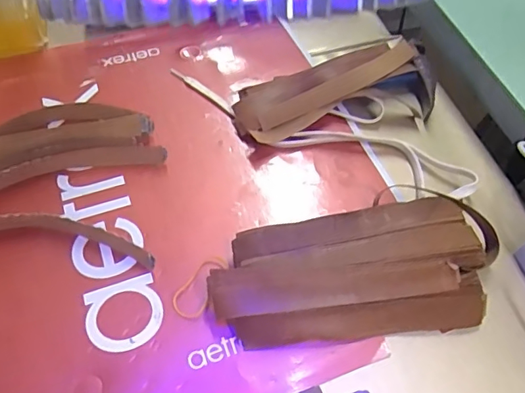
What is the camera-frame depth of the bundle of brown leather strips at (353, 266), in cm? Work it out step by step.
Edge pixels: (206, 279), (500, 248)
Physical span across the line of sight ≈ 22.2 cm
Span in pixels = √((500 − 206)² + (279 − 248)²) = 296 px
Focal length ≈ 490 px
Distance = focal length × physical span ÷ span in pixels = 490 × 22.2 ÷ 296 = 36.8 cm
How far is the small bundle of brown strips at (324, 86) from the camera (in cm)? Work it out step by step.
Edge pixels: (234, 116), (416, 53)
Physical span across the line of sight ≈ 18.9 cm
Span in pixels = √((416 − 234)² + (116 − 53)²) = 193 px
Distance = focal length × physical span ÷ span in pixels = 490 × 18.9 ÷ 193 = 48.0 cm
